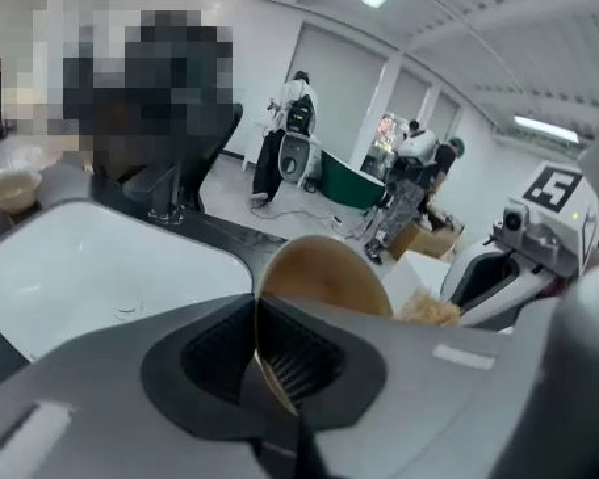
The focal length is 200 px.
Find the distance between the spot at pixel (x=276, y=75) and the camera. Roughly is fine.
=> 2.5 m
how far away is the spot at pixel (x=359, y=106) from the spot at pixel (x=276, y=75)
Roughly is fine.
=> 1.5 m
camera to the spot at pixel (x=344, y=148) distance pls
Roughly is fine.
=> 3.4 m
the depth at the spot at pixel (x=427, y=214)? Roughly is fine.
=> 2.4 m
Could you check which is nearer to the camera, the spot at pixel (x=108, y=247) or the spot at pixel (x=351, y=176)?
=> The spot at pixel (x=108, y=247)
How far is the spot at pixel (x=375, y=209) from where the picture was taken? Roughly is fine.
=> 3.3 m
